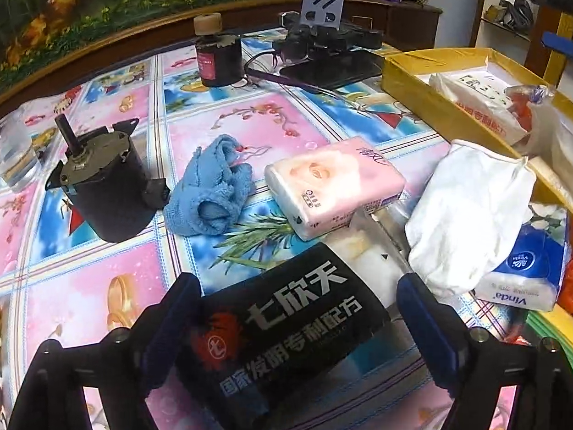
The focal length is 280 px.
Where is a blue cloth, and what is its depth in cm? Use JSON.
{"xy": [209, 193], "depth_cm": 14.5}
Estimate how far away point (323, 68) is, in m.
0.34
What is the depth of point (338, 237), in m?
0.17
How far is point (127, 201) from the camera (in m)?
0.16
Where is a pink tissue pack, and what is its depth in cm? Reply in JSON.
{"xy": [333, 188], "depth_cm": 16.5}
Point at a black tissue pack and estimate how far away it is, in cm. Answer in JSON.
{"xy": [283, 330], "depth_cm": 9.6}
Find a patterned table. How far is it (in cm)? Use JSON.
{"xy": [85, 271], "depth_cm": 15.0}
